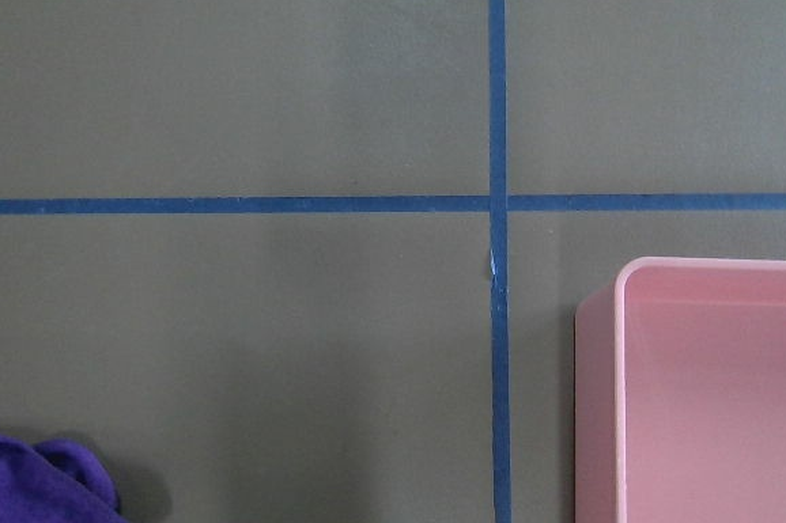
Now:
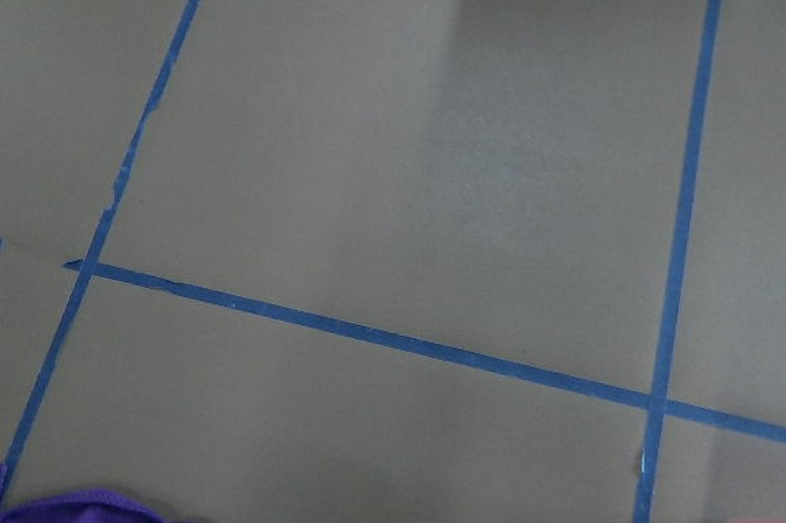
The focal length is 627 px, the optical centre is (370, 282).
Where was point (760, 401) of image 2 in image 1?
[600, 174]
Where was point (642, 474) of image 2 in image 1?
[494, 276]
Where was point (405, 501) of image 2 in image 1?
[266, 363]
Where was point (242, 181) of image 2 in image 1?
[17, 73]
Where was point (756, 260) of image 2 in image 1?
[577, 27]
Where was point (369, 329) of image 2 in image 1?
[190, 200]
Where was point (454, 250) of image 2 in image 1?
[262, 94]
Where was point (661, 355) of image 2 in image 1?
[494, 151]
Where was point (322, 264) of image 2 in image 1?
[126, 143]
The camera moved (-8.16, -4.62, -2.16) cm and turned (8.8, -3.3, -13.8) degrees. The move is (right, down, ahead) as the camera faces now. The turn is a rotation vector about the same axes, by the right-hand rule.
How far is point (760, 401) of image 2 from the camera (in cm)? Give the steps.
In image 1: (600, 174)
Lens distortion: small
With the camera's turn undone = (600, 174) rotated by (-8.8, 3.3, 13.8) degrees = (648, 332)
Parallax in x = 648 - 760 = -112 px
Pixels from centre = 648 - 370 = 278 px
Depth = (focal length · move right - pixels from centre · move ahead) / parallax = (627 · (-8.16) - 278 · (-2.16)) / (-112) = (-5116.32 - (-600.48)) / (-112) = -4515.84 / (-112) = 40.3 cm
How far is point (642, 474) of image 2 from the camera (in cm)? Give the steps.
In image 1: (494, 276)
Lens distortion: small
With the camera's turn undone = (494, 276) rotated by (-8.8, 3.3, 13.8) degrees = (520, 408)
Parallax in x = 520 - 642 = -122 px
Pixels from centre = 520 - 370 = 150 px
Depth = (focal length · move right - pixels from centre · move ahead) / parallax = (627 · (-8.16) - 150 · (-2.16)) / (-122) = (-5116.32 - (-324)) / (-122) = -4792.32 / (-122) = 39.3 cm
